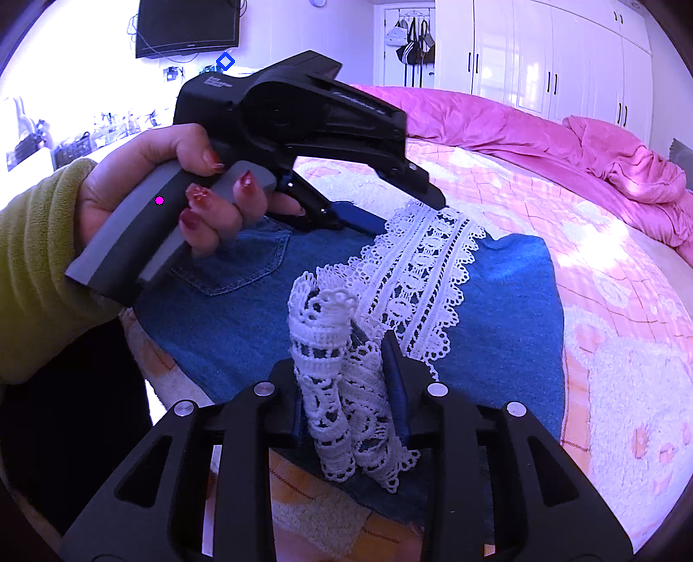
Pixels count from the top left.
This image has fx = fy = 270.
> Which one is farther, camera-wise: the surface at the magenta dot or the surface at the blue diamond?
Farther: the surface at the blue diamond
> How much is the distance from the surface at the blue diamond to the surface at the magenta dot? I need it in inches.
~83.0 inches
